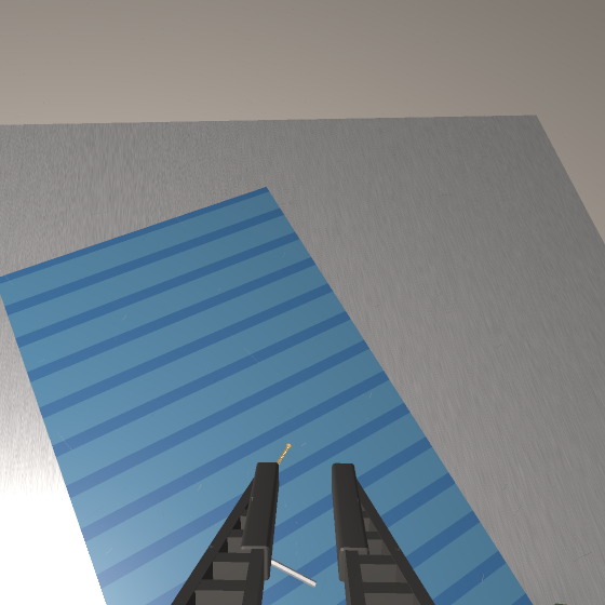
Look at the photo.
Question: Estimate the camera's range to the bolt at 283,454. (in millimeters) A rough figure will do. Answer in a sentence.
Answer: The camera sees the bolt at 283,454 at a depth of 403 mm.

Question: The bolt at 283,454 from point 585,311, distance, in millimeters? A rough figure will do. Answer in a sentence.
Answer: Point 585,311 lies at a distance from the bolt at 283,454 of about 351 mm.

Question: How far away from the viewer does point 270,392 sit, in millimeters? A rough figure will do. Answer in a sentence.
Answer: In camera coordinates, point 270,392 has a depth of 429 mm.

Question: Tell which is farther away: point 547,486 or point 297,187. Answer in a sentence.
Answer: Of point 547,486 and point 297,187, the camera is farther from point 297,187.

